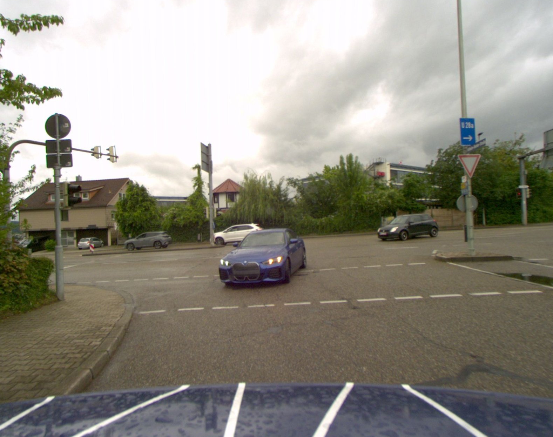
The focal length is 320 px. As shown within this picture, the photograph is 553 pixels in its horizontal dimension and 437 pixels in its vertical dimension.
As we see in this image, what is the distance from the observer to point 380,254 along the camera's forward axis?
15.3m

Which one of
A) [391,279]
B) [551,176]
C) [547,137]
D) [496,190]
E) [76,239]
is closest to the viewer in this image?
[391,279]

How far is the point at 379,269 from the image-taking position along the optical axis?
11.0 meters

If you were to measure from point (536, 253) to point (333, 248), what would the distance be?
29.3 feet

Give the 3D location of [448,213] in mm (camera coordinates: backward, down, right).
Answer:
(-33124, -466, 16438)

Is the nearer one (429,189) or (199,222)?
(429,189)

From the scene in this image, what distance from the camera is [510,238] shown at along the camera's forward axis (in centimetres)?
1885

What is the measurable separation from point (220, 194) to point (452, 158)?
26.3m

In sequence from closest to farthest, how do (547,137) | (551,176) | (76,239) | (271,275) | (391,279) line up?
(271,275) → (391,279) → (547,137) → (551,176) → (76,239)

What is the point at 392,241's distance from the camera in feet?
68.3

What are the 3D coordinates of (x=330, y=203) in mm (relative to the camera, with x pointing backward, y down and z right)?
(-38419, -1761, 6076)

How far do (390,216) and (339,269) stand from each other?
75.5 feet

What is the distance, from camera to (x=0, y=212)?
16.8ft

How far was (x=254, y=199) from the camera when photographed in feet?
112

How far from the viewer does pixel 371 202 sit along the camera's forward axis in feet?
107

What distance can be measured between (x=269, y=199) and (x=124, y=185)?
79.5ft

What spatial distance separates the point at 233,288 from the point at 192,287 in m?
1.79

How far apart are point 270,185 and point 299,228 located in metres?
6.37

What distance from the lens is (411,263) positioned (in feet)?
39.9

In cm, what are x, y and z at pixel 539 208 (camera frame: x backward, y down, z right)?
(-3305, -90, 2446)

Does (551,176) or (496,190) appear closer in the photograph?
(496,190)

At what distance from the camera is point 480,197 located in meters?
32.5

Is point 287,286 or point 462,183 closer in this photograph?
point 287,286
